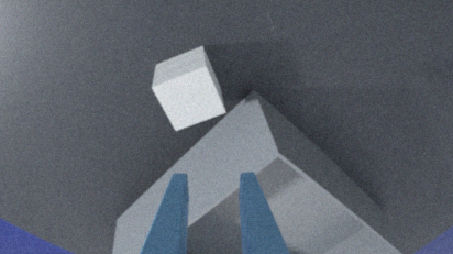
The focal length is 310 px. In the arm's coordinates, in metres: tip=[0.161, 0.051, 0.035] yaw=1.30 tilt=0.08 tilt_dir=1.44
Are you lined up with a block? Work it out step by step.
Block: pixel (188, 89)
Where the gripper would land: (203, 98)
Offset right in the picture ≈ -0.009 m
Offset up in the picture ≈ 0.007 m
Picture right, in the arm's axes = (cos(yaw), sin(yaw)) = (cos(1.30), sin(1.30)) = (0.267, 0.964)
Picture up, in the arm's axes = (-sin(yaw), cos(yaw)) = (-0.964, 0.267)
Move = offset right × picture right + offset up × picture up = -0.009 × (0.267, 0.964) + 0.007 × (-0.964, 0.267) = (-0.009, -0.007) m
Target = tip + move = (0.161, 0.051) + (-0.009, -0.007) = (0.152, 0.044) m
Length of the move = √((-0.009)² + (-0.007)²) = 0.011 m
Lined up (within 0.02 m)? 0.011 < 0.02, so yes
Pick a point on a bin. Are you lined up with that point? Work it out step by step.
Bin: pixel (296, 206)
Where the gripper would land: (203, 98)
Offset right in the picture ≈ 0.098 m
Offset up in the picture ≈ -0.154 m
Picture right, in the arm's axes = (cos(yaw), sin(yaw)) = (cos(1.30), sin(1.30)) = (0.267, 0.964)
Picture up, in the arm's axes = (-sin(yaw), cos(yaw)) = (-0.964, 0.267)
Move = offset right × picture right + offset up × picture up = 0.098 × (0.267, 0.964) + (-0.154) × (-0.964, 0.267) = (0.175, 0.053) m
Target = tip + move = (0.161, 0.051) + (0.175, 0.053) = (0.336, 0.104) m
Length of the move = √(0.175² + 0.053²) = 0.183 m
Lined up (within 0.02 m)? 0.183 ≥ 0.02, so no
